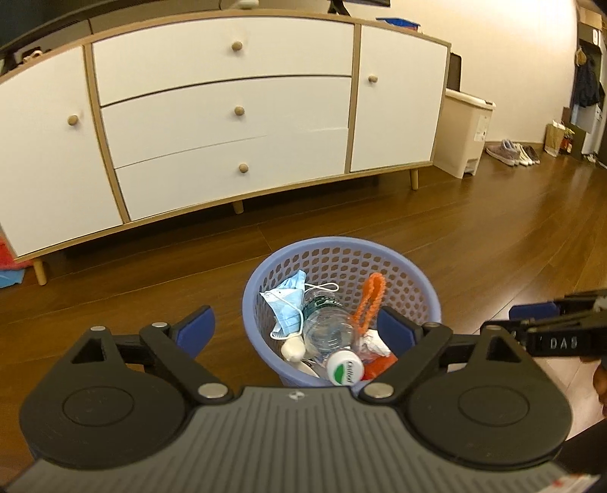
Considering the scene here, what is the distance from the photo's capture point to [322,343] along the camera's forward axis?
0.949 feet

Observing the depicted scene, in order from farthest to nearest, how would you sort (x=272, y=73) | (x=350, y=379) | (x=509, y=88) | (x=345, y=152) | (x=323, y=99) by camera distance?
1. (x=509, y=88)
2. (x=345, y=152)
3. (x=323, y=99)
4. (x=272, y=73)
5. (x=350, y=379)

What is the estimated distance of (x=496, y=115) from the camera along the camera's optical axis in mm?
1452

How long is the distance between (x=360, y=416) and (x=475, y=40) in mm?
1855

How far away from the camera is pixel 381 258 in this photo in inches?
15.55

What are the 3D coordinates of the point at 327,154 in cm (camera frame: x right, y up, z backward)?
(8.6, 23.0, -73.5)

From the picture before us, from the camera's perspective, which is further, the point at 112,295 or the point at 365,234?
the point at 365,234

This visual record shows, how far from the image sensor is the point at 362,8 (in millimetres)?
775

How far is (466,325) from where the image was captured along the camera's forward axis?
51.2cm

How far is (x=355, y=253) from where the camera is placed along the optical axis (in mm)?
409

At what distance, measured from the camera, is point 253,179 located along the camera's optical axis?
0.688m

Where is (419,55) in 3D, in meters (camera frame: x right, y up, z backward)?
(0.363, 0.545, -0.645)

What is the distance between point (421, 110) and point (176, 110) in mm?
709

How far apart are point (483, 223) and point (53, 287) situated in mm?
1381

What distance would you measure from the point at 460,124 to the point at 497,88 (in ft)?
2.811

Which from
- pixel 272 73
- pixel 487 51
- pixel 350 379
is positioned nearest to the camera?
pixel 350 379

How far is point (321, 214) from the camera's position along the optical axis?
86.2 centimetres

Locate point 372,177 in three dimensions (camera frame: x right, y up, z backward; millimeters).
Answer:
(308, 252, -1093)

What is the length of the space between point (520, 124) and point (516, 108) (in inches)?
7.52

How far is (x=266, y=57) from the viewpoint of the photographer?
20.48 inches

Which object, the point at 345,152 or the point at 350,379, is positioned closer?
the point at 350,379

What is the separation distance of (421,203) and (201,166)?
73.2 cm

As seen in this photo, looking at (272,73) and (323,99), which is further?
(323,99)
